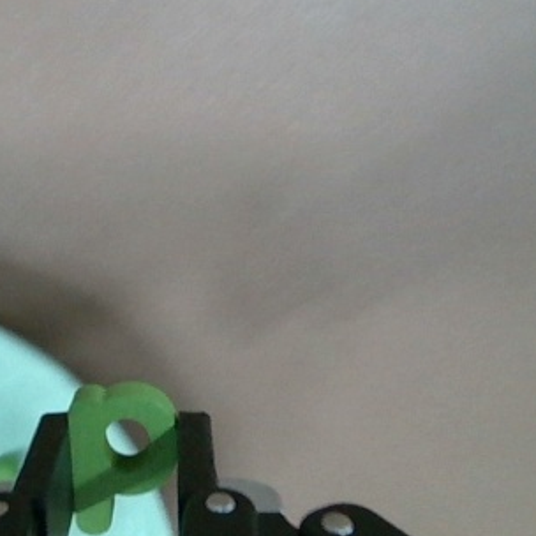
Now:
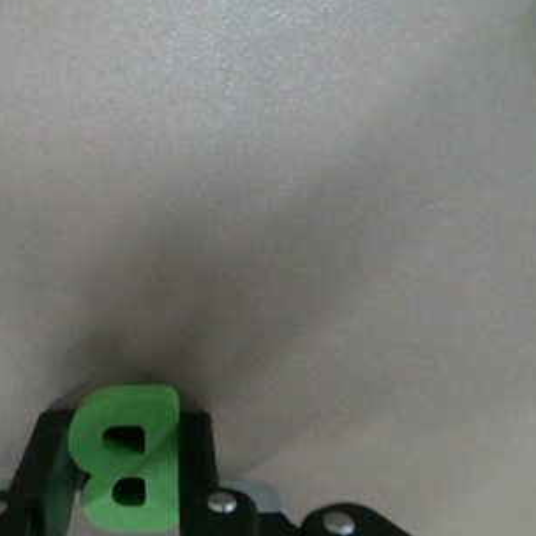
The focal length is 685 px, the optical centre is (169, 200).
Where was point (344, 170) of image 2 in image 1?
out of view
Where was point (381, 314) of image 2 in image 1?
out of view
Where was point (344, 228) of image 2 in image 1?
out of view
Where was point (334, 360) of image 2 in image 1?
out of view
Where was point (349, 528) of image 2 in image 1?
on the gripper
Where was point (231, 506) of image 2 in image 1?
on the gripper
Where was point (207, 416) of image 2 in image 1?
on the gripper
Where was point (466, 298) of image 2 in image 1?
out of view
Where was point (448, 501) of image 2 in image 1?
out of view
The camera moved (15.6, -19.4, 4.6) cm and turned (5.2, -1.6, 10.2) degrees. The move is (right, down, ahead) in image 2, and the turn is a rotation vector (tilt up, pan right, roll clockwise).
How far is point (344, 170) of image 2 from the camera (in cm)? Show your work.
Match in image 1: out of view, so can't triangulate
Estimated depth: about 15.0 cm
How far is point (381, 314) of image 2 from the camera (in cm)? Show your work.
Match in image 1: out of view, so can't triangulate
Estimated depth: about 15.3 cm
